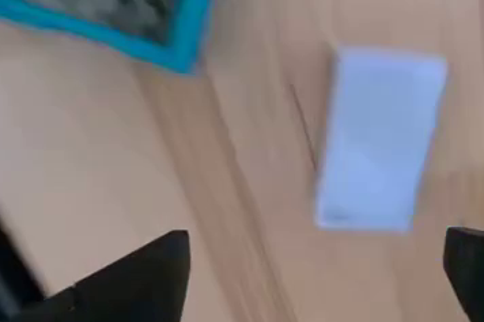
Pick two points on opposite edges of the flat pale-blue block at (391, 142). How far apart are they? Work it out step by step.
Physical size ≈ 3.5 cm
Endpoints: (326, 134), (428, 148)
Size in pixels = √((428 − 326)² + (148 − 134)²) = 103 px
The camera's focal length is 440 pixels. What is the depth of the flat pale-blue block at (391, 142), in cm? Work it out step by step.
Depth = focal length × physical size / size in pixels = 440 × 3.5 / 103 = 15.0 cm
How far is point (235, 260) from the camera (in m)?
0.180
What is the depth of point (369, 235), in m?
0.179
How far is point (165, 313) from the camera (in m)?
0.090
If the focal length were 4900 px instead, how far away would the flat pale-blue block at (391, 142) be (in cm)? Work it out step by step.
Depth = focal length × physical size / size in pixels = 4900 × 3.5 / 103 = 166.5 cm
